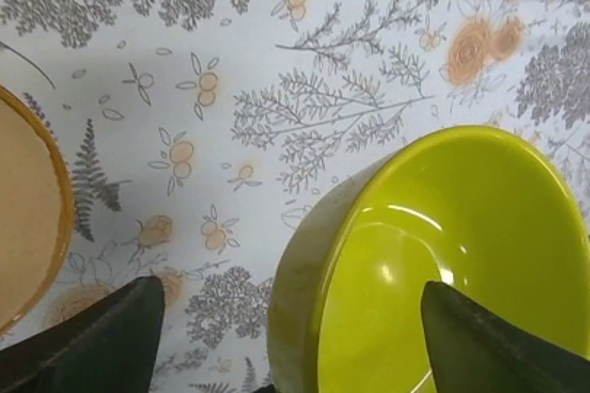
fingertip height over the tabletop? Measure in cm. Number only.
14.3
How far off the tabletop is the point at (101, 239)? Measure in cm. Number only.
0.0
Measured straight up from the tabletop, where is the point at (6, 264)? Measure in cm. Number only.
5.1
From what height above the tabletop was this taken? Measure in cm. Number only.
23.4
